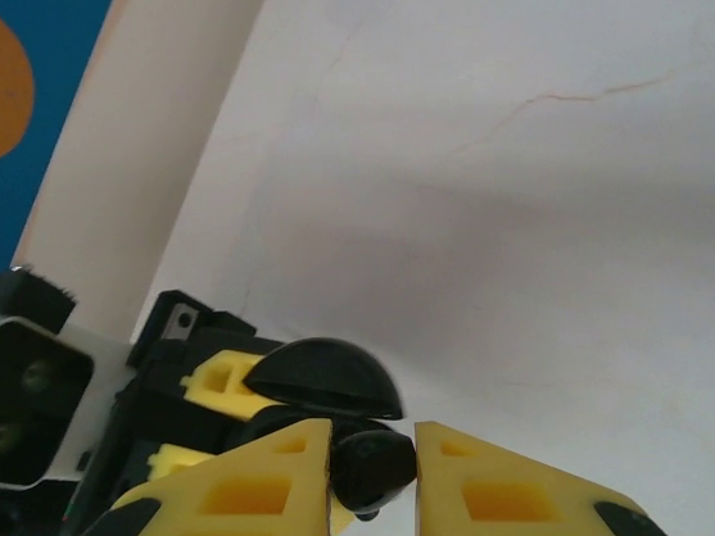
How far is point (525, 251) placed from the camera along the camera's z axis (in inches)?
10.89

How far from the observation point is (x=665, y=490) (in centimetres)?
20.4

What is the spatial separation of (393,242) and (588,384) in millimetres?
157

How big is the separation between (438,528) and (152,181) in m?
0.65

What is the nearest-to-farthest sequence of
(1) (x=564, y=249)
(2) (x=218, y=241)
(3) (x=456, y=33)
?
(1) (x=564, y=249) → (3) (x=456, y=33) → (2) (x=218, y=241)

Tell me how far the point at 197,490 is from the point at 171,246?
1.820ft

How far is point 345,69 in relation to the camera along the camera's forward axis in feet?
1.45

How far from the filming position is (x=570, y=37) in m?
0.29

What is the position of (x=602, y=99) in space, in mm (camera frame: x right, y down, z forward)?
(133, -92, 268)

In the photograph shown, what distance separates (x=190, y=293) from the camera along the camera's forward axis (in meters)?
0.52

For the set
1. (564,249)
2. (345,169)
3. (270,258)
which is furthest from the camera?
(270,258)

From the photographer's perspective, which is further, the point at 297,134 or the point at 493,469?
the point at 297,134

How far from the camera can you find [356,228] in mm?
377

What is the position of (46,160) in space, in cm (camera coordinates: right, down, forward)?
(-34.0, -11.8, 55.5)

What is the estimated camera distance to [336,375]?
13.4 cm

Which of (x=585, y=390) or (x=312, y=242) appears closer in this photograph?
(x=585, y=390)

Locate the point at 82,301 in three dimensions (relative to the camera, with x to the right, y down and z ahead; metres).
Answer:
(-0.334, 0.041, 0.618)

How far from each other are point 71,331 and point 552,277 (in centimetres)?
22.0

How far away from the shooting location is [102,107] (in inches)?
22.71

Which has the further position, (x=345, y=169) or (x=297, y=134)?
(x=297, y=134)

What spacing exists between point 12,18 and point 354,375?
0.58 metres

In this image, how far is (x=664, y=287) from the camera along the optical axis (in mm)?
224

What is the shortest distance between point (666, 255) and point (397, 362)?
161mm
